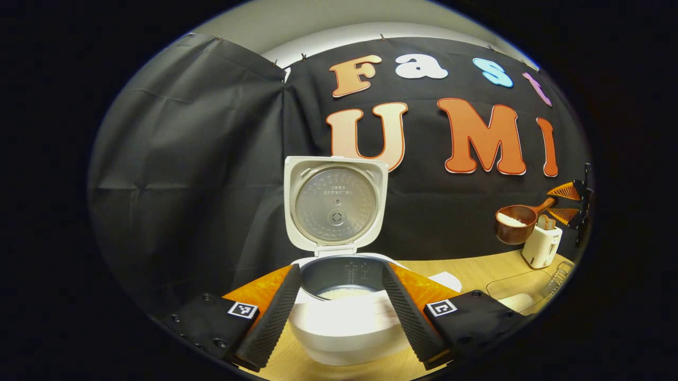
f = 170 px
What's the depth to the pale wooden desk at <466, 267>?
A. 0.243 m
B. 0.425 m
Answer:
B.
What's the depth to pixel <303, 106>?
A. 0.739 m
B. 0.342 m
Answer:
A.
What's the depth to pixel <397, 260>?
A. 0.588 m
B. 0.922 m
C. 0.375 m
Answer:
A.
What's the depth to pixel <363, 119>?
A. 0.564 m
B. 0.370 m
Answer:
A.
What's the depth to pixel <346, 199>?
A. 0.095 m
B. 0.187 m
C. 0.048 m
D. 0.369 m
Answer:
D.
